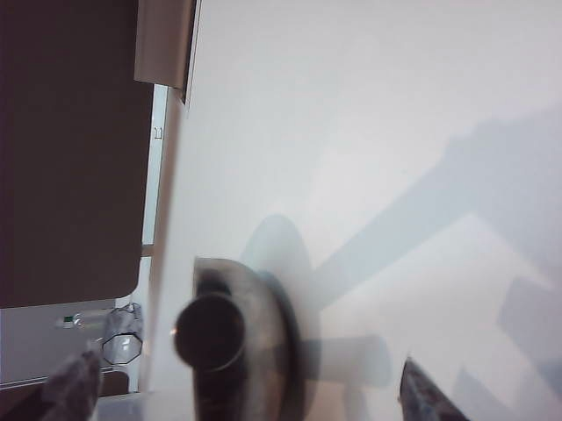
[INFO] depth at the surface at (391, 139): 0.158 m
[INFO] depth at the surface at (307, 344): 0.215 m
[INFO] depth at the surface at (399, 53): 0.155 m
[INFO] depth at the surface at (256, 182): 0.289 m
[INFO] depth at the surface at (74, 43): 0.528 m
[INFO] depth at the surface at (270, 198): 0.265 m
